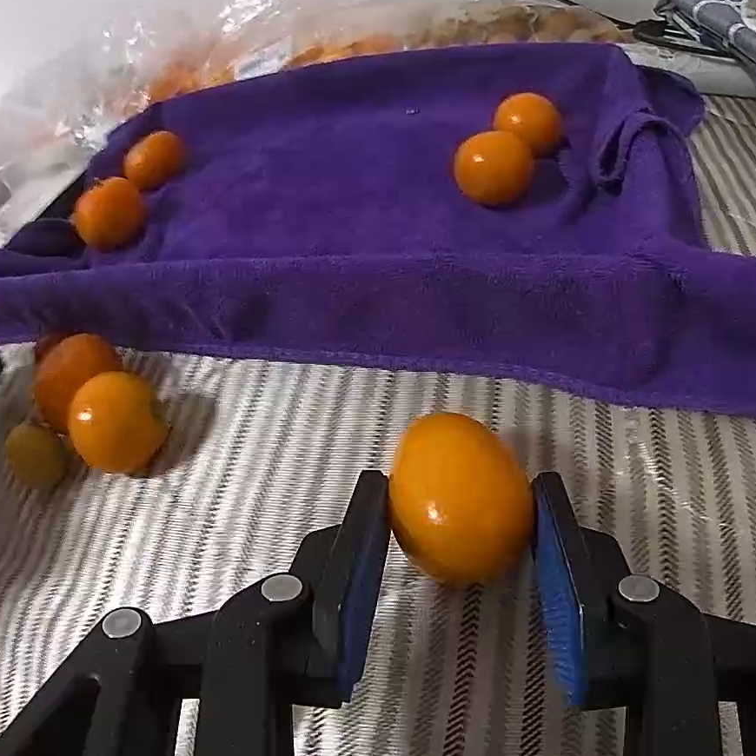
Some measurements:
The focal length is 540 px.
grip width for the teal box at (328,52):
Not in the image
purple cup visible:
No
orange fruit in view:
Yes
